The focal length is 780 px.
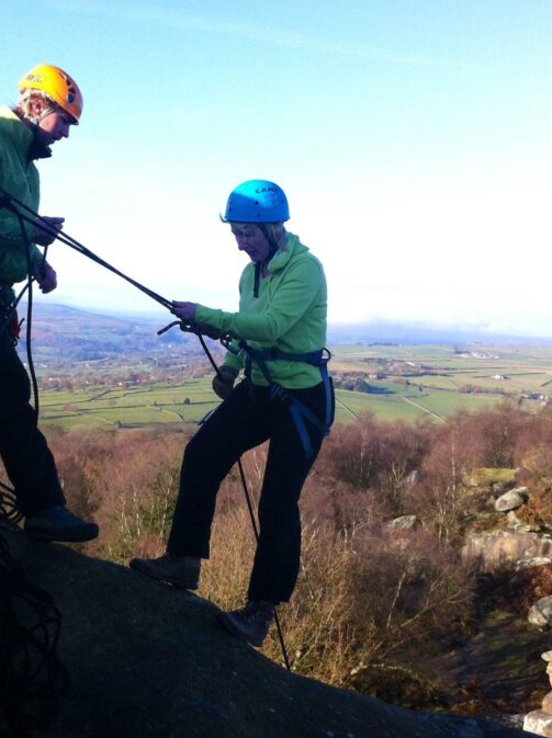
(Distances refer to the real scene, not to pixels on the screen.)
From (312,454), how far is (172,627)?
1.56m

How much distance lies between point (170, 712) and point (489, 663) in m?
16.6

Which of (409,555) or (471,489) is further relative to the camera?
(471,489)

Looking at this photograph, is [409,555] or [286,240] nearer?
[286,240]

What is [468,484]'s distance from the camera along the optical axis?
31720 millimetres

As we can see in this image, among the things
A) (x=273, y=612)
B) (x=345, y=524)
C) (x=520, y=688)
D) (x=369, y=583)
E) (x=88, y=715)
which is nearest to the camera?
(x=88, y=715)

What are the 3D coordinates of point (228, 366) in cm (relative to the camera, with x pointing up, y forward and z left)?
(1, 614, 37)

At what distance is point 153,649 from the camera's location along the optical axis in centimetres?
460

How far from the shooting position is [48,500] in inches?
208

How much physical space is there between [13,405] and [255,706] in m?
2.49

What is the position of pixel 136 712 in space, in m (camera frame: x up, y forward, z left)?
(-1.83, 4.01, 0.74)

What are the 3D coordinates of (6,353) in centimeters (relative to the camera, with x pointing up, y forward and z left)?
(10, 519, 183)

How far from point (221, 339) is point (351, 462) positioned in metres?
30.3

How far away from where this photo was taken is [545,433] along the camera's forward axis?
34587mm

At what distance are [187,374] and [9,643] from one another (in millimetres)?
67716

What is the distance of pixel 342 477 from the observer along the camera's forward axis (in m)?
34.7

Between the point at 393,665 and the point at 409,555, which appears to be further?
the point at 409,555

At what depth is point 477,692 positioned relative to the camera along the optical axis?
55.3 feet

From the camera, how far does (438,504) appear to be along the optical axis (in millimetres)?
30004

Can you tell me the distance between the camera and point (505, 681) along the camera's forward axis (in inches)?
685

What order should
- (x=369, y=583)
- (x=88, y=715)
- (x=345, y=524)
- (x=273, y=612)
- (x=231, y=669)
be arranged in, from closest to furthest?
1. (x=88, y=715)
2. (x=231, y=669)
3. (x=273, y=612)
4. (x=369, y=583)
5. (x=345, y=524)

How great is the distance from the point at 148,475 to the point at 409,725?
2014 centimetres

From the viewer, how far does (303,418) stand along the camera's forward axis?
18.4 feet
